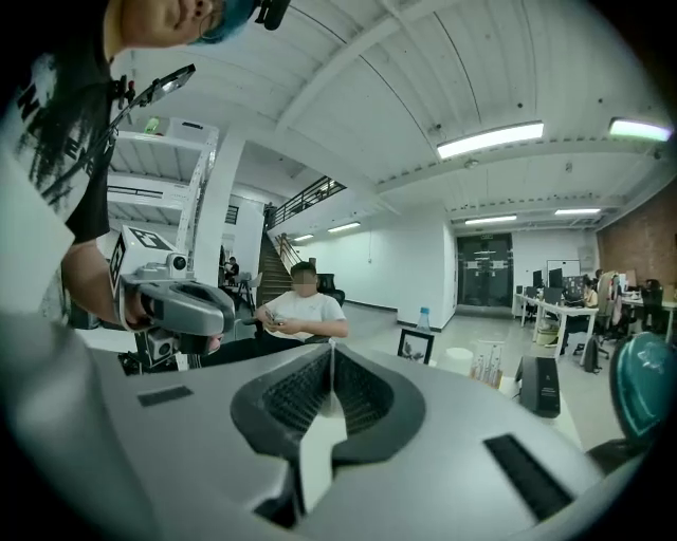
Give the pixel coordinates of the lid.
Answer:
[645, 384]

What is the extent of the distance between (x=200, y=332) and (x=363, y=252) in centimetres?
460.7

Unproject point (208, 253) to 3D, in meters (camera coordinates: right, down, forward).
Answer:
(-1.074, -0.119, 1.110)

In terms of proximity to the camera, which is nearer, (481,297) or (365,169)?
(365,169)

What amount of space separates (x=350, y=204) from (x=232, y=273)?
4014 mm

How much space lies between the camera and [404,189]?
9.670 ft

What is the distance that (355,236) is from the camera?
4832 millimetres

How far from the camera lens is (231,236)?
20.161 feet

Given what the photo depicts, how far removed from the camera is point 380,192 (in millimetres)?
2818

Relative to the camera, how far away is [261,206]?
277.37 inches

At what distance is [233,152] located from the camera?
1.190 m

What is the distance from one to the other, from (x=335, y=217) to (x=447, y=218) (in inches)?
120.76

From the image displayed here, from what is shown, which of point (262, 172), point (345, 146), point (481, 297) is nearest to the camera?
point (345, 146)

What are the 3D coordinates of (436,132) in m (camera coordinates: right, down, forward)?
(1.227, -1.682, 1.430)

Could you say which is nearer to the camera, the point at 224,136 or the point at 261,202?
the point at 224,136

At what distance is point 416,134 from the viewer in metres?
1.568

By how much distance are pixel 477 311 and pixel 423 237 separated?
3317 millimetres

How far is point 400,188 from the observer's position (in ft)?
8.405
